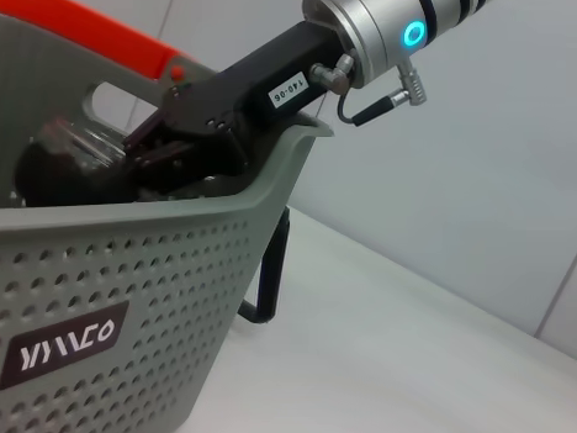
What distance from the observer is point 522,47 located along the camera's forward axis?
0.870m

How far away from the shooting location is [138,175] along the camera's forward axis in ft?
1.371

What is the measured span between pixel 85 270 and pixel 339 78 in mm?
205

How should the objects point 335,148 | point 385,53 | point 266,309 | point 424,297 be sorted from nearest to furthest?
point 385,53, point 266,309, point 424,297, point 335,148

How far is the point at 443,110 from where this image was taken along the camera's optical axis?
3.023ft

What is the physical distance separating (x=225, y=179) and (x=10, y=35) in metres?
0.189

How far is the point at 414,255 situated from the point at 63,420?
0.701 metres

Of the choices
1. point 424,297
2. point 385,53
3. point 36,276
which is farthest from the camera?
point 424,297

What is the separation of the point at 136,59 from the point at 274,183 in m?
0.179

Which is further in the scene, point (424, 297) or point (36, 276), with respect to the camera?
point (424, 297)

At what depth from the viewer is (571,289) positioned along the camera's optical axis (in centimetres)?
86.2

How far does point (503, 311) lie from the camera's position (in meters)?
0.904

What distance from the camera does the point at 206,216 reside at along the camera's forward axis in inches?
12.11

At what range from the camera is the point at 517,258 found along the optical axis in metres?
0.891

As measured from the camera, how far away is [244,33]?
102.9cm

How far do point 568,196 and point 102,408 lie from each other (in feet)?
2.212

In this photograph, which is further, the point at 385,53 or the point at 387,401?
the point at 387,401

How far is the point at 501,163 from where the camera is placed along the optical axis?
892mm

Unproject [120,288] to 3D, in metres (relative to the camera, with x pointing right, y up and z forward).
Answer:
(-0.064, -0.027, 0.290)

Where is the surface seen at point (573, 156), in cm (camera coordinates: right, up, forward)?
(32.6, 6.9, 85.0)

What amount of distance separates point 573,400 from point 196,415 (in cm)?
43.4

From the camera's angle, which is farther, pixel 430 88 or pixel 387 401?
pixel 430 88

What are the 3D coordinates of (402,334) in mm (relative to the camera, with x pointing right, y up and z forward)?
(109, -113, 716)
